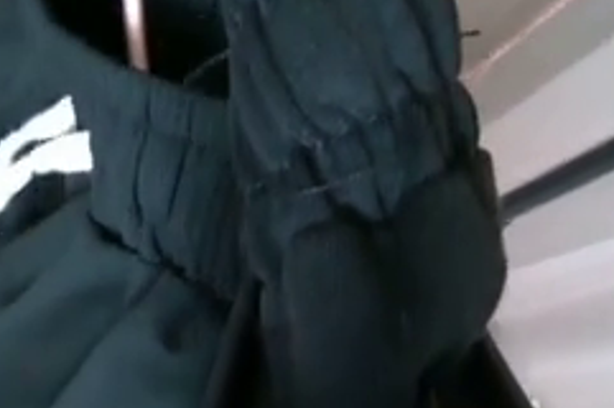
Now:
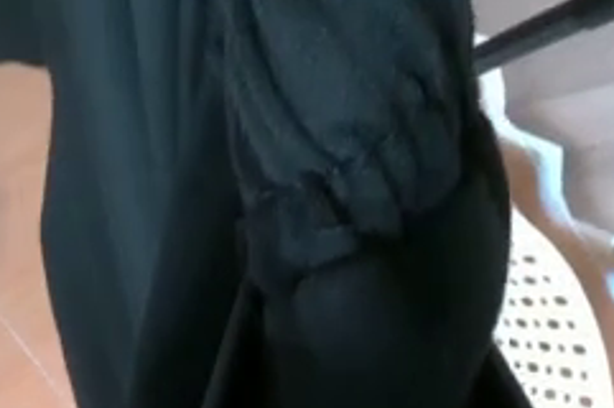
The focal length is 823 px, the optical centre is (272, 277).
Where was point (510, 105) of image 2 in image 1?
hidden
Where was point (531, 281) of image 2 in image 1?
out of view
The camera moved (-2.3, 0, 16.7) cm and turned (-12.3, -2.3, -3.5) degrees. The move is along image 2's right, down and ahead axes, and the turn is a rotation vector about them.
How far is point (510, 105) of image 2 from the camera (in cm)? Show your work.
In image 1: hidden, so can't triangulate
Estimated depth ≈ 137.6 cm
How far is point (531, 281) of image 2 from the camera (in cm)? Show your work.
In image 1: out of view, so can't triangulate
Estimated depth ≈ 111.9 cm
